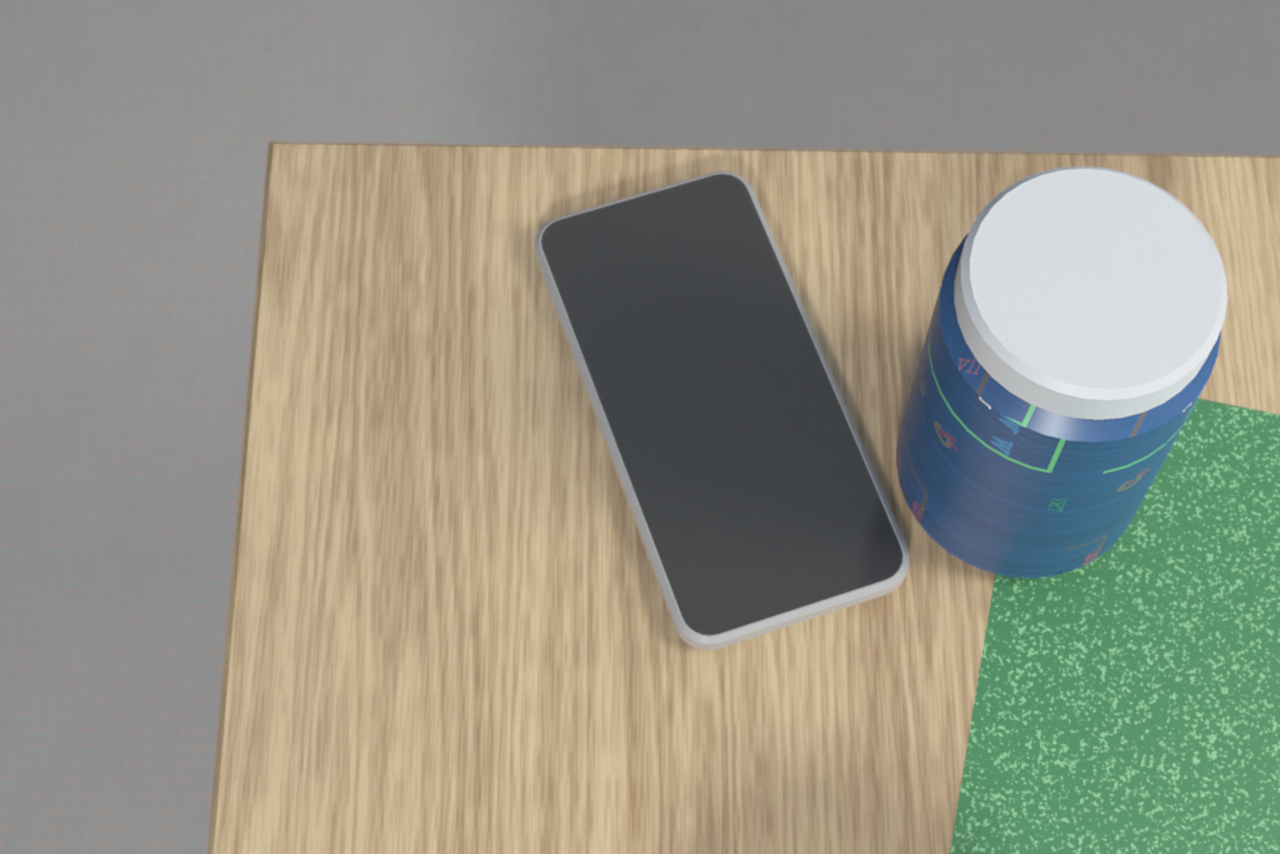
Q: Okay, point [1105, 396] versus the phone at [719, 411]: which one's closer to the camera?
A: point [1105, 396]
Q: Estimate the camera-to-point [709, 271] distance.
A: 69.6 centimetres
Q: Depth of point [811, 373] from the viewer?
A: 68.2 centimetres
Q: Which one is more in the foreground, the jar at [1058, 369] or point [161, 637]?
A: the jar at [1058, 369]
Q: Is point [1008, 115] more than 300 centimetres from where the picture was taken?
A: no
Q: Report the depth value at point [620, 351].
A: 68.4 centimetres
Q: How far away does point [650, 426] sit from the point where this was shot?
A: 67.4 centimetres
